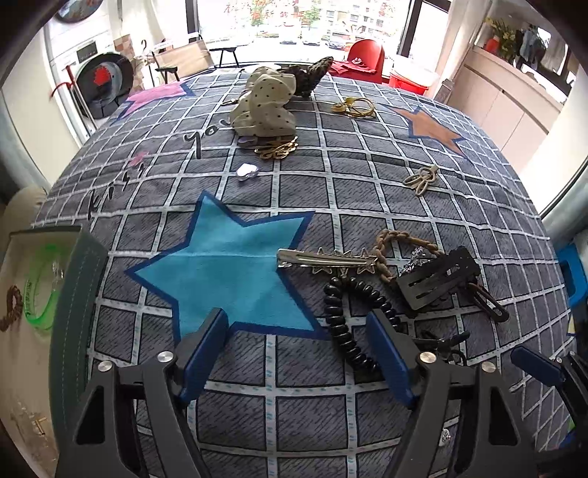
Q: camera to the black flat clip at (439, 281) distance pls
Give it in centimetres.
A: Roughly 12.6 centimetres.
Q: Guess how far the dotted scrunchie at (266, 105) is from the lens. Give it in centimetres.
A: About 17.9 centimetres from the camera.
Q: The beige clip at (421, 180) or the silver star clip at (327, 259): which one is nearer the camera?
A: The silver star clip is nearer the lens.
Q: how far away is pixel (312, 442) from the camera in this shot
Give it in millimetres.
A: Roughly 89 millimetres from the viewpoint.
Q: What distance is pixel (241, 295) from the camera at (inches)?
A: 5.0 inches.
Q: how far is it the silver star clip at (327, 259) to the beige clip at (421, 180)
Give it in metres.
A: My estimate is 0.137 metres.
